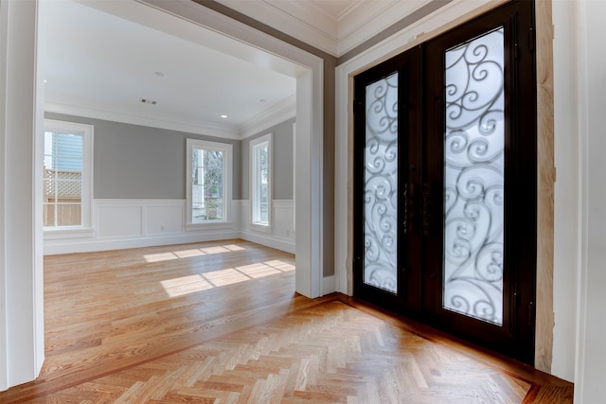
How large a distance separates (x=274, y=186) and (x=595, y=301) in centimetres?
477

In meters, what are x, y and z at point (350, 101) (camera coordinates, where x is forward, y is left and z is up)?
(2.60, -0.47, 0.98)

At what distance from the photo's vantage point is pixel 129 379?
4.68ft

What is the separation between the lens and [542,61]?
1.46 m

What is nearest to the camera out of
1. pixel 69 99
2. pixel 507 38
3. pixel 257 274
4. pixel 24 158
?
pixel 24 158

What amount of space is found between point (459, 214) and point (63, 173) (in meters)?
6.22

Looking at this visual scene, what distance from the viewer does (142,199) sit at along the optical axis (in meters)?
5.43

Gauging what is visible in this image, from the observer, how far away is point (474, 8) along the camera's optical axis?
173 centimetres

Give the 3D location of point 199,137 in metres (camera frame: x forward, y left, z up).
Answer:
(6.05, 2.37, 1.47)

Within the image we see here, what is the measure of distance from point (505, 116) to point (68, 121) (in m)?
6.30

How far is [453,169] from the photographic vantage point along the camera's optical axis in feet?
6.25

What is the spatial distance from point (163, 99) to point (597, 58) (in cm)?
527

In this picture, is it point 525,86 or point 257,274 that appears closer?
point 525,86

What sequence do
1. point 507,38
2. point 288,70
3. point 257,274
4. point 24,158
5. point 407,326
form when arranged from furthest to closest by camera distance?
point 257,274
point 288,70
point 407,326
point 507,38
point 24,158

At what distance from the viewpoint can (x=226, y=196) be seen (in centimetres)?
645

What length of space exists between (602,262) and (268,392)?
1589 millimetres

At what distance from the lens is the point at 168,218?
5723 millimetres

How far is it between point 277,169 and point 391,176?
10.9 feet

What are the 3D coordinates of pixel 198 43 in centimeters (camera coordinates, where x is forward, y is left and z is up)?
(216, 85, 130)

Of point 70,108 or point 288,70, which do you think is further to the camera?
point 70,108

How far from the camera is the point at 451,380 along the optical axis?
1.42m

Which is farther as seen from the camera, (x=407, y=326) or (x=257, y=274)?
(x=257, y=274)

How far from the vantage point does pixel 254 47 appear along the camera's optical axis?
87.3 inches
